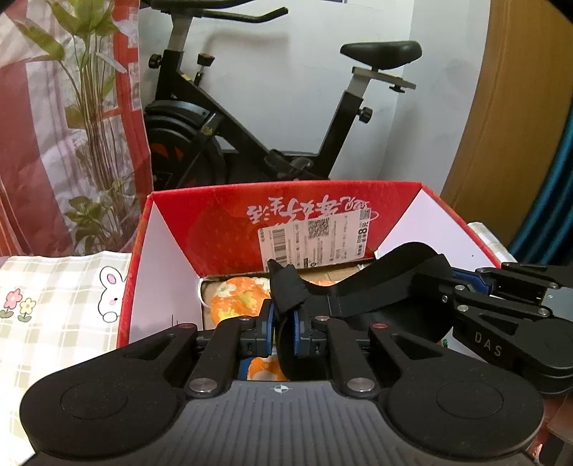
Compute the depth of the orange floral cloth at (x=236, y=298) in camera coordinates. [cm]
~24.5 cm
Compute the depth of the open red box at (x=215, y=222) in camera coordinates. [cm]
~25.7 cm
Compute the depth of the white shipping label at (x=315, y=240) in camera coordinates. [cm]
~30.2 cm
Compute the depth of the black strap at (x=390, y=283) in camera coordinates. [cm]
~19.2 cm
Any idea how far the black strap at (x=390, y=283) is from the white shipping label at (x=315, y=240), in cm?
~12.4 cm
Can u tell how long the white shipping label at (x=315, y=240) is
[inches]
~5.2 in
